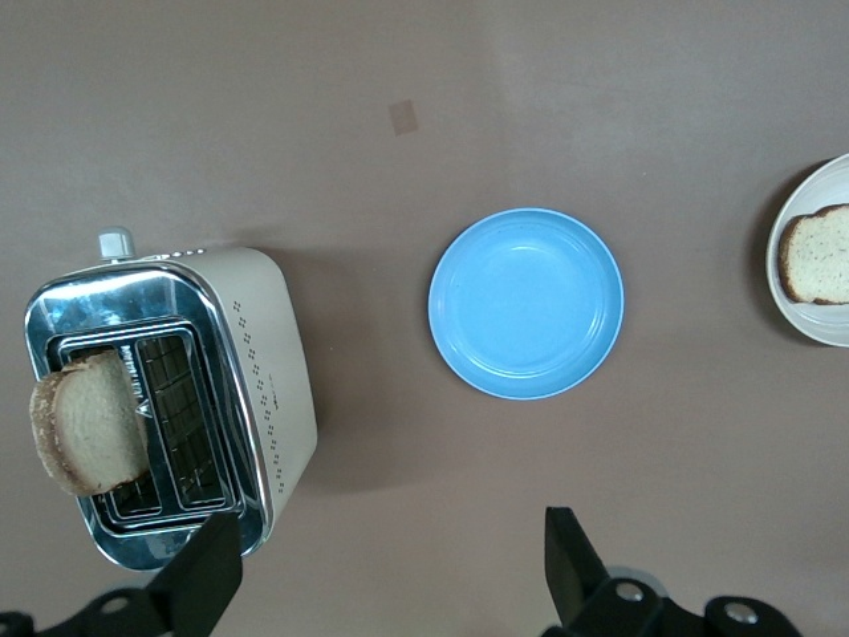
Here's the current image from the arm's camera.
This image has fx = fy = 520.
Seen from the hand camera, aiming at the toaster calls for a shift up.
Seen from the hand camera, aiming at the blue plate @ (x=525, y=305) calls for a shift up.
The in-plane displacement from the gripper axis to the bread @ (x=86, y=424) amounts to 9.3 inches left and 1.1 inches down.
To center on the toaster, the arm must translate left.
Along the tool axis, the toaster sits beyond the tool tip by 8.4 inches.
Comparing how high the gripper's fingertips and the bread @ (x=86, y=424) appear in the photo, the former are lower.
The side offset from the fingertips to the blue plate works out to 4.4 inches right.
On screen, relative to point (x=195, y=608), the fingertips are higher.
